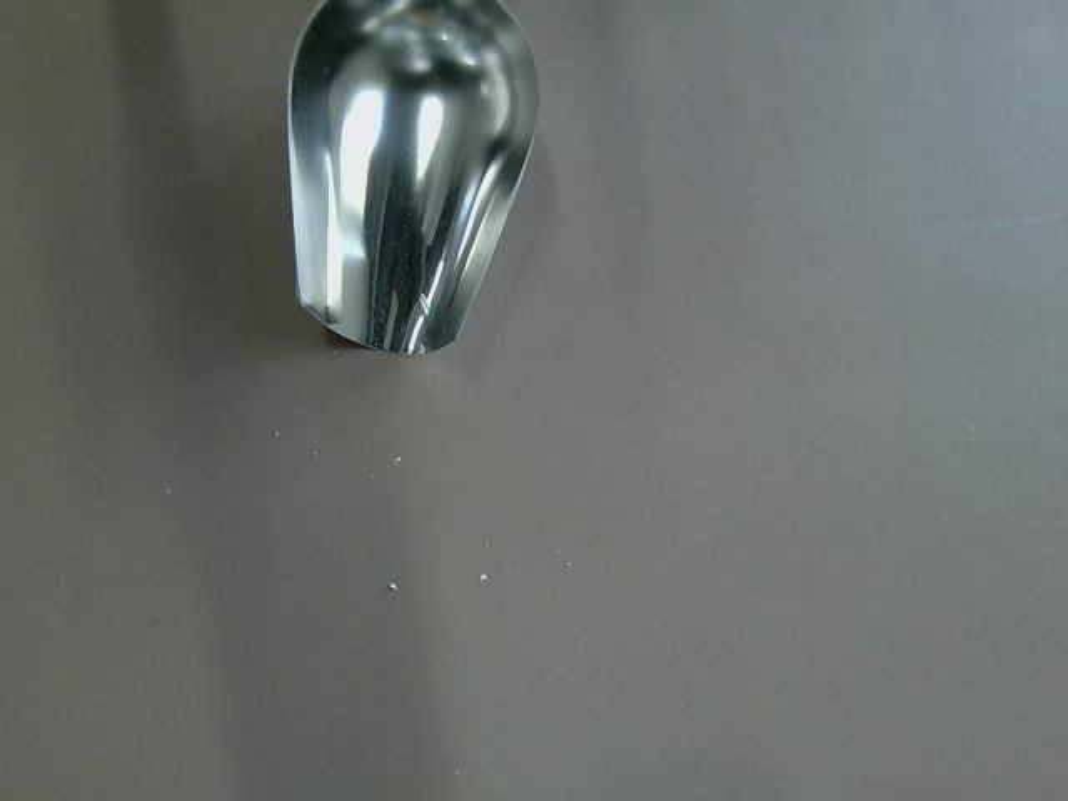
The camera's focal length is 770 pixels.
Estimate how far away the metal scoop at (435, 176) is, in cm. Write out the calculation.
Real span ≈ 8.9 cm
Edge pixels: (292, 176), (519, 176)
Apparent span = 519 - 292 = 227 px
Depth = focal length × real span / apparent span = 770 × 8.9 / 227 = 30.2 cm
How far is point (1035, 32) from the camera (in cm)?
33.1
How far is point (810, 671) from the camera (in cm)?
33.6
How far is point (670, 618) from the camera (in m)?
0.336
